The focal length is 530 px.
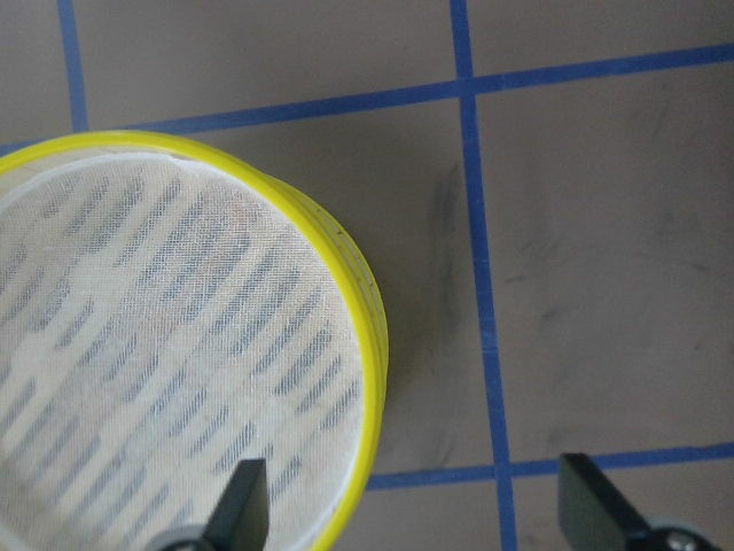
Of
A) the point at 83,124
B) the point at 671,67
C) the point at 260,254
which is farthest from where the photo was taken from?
the point at 83,124

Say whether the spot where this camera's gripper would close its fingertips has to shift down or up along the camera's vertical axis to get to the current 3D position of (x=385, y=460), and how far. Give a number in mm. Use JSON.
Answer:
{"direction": "down", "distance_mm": 59}

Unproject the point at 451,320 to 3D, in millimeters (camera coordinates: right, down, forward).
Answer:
(48, 30, 327)

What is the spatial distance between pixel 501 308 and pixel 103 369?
0.221m

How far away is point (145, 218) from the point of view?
9.67 inches

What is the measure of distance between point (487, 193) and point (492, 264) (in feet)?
0.142

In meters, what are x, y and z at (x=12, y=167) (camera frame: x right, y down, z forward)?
(-0.146, -0.042, 0.213)

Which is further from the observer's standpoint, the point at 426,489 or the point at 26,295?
the point at 426,489

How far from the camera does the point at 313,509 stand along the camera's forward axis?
24.3cm

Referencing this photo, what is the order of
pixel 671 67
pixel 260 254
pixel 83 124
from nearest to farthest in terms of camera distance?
1. pixel 260 254
2. pixel 671 67
3. pixel 83 124

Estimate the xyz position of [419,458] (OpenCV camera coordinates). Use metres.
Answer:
(0.028, 0.117, 0.333)

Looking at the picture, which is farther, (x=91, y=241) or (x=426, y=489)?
(x=426, y=489)

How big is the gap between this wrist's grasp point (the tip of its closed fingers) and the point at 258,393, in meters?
0.109

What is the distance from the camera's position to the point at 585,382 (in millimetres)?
325

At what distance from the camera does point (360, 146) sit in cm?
32.4

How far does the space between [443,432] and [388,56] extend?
233 millimetres

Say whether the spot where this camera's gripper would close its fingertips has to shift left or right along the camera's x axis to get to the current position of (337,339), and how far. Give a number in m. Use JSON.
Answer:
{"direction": "left", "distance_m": 0.027}

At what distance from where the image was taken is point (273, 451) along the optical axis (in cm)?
24.8

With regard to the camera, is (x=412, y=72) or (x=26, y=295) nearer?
(x=26, y=295)

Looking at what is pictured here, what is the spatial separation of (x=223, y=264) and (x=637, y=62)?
0.864ft

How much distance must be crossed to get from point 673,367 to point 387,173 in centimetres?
21.0

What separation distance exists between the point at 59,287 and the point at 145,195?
0.200 feet

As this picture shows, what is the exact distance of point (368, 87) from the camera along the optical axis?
321mm

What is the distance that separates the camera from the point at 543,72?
0.315 metres

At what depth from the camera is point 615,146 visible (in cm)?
31.5

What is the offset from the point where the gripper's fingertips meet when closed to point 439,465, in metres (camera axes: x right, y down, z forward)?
(0.031, 0.061, 0.173)

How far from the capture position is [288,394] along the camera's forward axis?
0.808 feet
